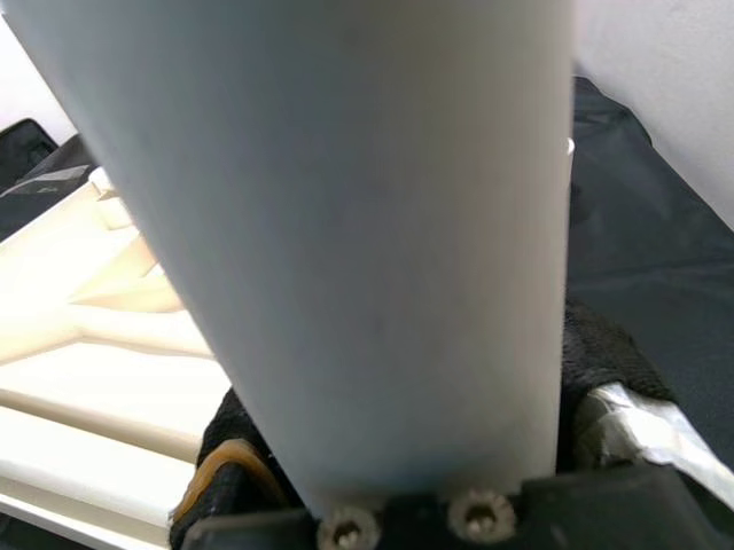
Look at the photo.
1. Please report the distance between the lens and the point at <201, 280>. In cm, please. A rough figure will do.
5 cm
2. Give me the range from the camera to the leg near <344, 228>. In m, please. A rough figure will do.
0.05 m
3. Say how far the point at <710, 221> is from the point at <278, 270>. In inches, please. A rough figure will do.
15 in
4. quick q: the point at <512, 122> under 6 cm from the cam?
yes
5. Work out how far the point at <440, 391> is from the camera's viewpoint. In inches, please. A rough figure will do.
2 in
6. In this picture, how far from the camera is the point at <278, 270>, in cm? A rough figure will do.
5 cm
